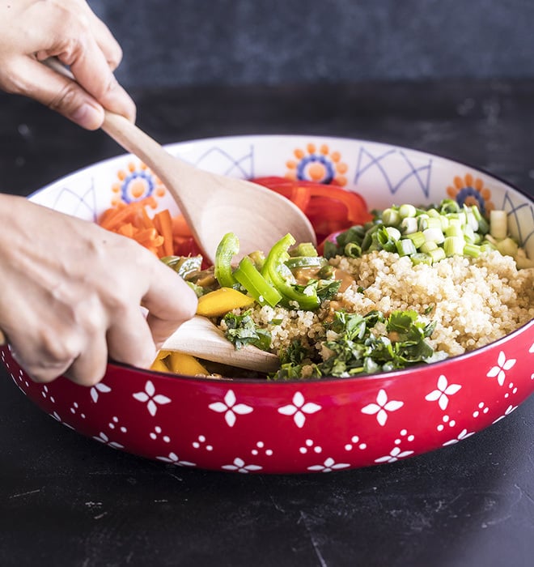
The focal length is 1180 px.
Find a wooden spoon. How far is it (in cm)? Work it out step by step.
Pixel: (211, 193)
Edges: (46, 62), (313, 242)
Apparent size = sqrt((313 - 46)^2 + (242 - 62)^2) = 322 px
Physical size: about 19.0 cm
Distance = focal length * physical size / apparent size = 1180 * 19.0 / 322 = 69.6 cm
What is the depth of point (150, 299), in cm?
50.3
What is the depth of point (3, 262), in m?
0.476
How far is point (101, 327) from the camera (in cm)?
48.8
